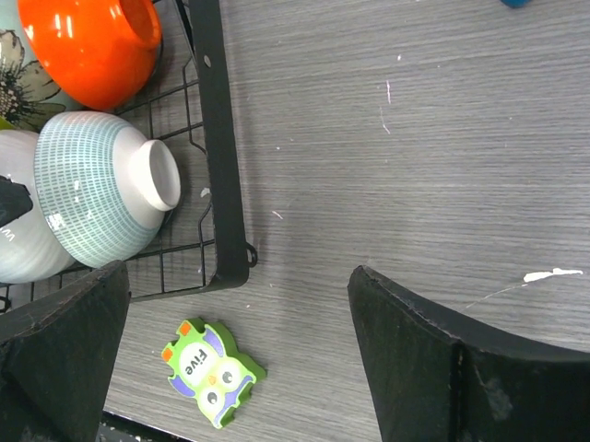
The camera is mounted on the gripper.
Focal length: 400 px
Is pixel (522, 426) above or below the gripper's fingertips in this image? below
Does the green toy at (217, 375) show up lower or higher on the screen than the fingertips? lower
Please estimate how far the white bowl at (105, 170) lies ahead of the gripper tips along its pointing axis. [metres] 0.097 metres
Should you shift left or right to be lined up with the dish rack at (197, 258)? left
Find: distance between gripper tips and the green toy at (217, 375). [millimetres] 155 millimetres
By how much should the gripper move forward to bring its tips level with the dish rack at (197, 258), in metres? 0.102 metres
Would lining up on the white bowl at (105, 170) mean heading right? no
